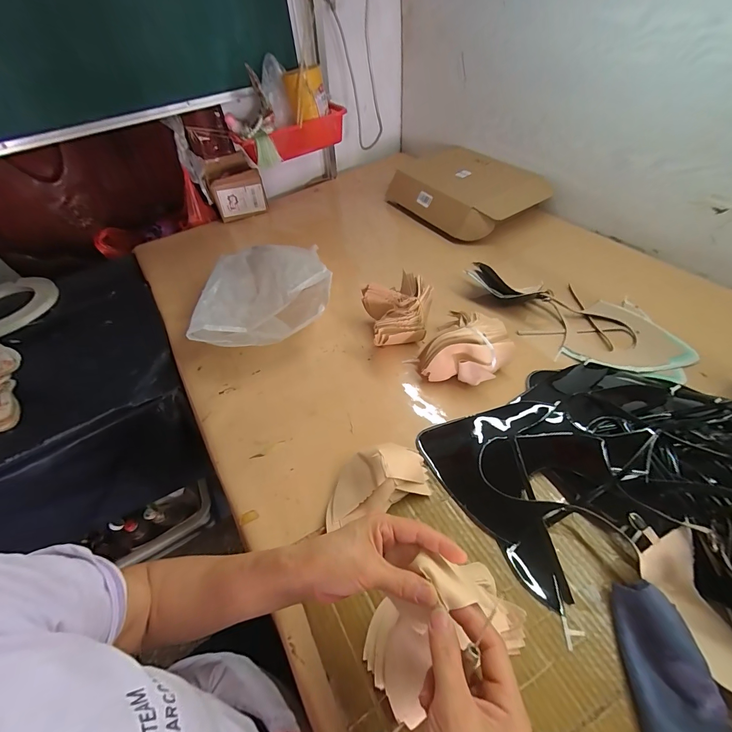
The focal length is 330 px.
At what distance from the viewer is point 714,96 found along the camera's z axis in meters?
0.60

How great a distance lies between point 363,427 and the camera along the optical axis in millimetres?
553

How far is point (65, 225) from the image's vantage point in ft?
3.55

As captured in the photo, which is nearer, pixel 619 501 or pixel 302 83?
pixel 619 501

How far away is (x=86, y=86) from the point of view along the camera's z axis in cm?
78.7

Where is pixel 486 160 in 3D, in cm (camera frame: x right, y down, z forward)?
(37.7, -64.2, 104.6)

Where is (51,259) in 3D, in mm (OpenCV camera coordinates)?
(-1026, -348, 1092)

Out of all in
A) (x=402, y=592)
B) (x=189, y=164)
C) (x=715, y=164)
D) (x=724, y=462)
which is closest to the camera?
(x=402, y=592)

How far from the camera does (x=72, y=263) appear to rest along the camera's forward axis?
1110mm

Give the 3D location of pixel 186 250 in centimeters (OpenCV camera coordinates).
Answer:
(-54.7, -35.1, 102.0)

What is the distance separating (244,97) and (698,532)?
1340 mm

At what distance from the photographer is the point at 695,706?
31.5 cm

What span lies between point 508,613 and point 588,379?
1.203 feet

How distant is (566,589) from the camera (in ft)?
1.26

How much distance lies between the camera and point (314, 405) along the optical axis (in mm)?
592

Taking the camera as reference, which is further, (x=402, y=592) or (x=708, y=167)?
(x=708, y=167)

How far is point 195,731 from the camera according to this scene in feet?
0.70

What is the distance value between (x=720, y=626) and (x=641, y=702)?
0.12m

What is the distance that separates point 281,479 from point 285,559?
21.8 cm

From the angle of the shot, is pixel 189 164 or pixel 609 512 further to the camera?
pixel 189 164

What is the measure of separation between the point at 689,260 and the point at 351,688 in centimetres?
100.8

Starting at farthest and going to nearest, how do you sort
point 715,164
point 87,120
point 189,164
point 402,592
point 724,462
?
point 189,164
point 87,120
point 715,164
point 724,462
point 402,592

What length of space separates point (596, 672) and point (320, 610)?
29.4 cm
